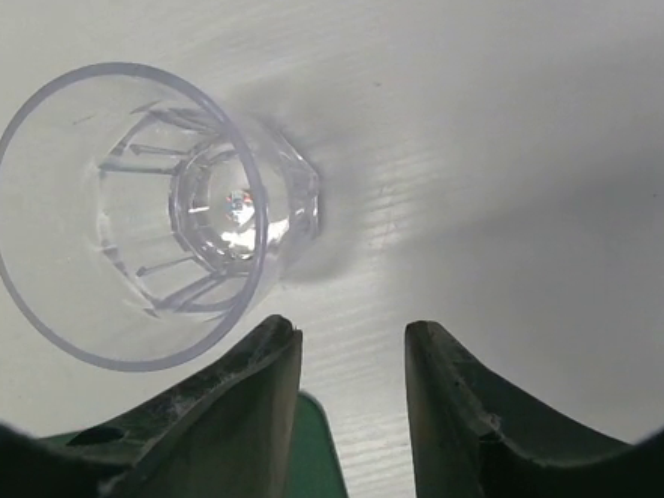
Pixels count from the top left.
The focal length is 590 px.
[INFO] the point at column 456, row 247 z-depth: 23.2cm
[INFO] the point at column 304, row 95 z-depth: 23.9cm
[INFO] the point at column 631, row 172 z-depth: 21.4cm
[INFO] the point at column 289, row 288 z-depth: 25.0cm
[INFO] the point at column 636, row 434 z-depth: 22.4cm
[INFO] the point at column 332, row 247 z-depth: 24.4cm
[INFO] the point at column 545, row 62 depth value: 21.7cm
